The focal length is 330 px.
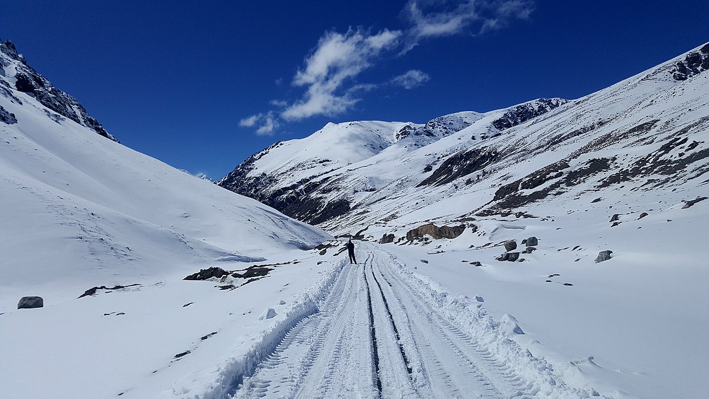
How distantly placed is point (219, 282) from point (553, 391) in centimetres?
2040

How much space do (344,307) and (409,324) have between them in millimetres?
2866

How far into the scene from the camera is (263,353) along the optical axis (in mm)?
6422

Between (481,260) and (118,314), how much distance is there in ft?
65.9

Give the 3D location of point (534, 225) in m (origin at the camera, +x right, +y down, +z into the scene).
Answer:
(17.58, 2.54, 32.09)

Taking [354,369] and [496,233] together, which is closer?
[354,369]

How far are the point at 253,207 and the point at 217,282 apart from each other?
45.9m

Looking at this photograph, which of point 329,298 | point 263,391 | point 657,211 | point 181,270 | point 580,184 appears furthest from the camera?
point 580,184

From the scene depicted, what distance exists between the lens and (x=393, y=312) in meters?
9.66

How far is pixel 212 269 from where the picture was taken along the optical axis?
944 inches

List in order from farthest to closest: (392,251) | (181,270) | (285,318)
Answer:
(392,251), (181,270), (285,318)

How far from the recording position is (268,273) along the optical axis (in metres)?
23.2

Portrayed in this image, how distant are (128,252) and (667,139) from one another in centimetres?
7884

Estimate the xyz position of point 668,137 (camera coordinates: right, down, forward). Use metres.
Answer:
(55.20, -10.91, 57.75)

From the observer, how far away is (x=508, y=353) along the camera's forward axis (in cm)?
606

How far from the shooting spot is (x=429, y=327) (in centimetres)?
806

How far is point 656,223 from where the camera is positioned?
16.6 m

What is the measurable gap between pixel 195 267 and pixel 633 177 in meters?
54.1

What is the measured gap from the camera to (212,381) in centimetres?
490

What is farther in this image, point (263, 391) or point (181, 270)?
point (181, 270)

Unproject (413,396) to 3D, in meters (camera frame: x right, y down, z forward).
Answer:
(0.86, 2.88, 4.81)

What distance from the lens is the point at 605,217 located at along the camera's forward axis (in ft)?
85.1
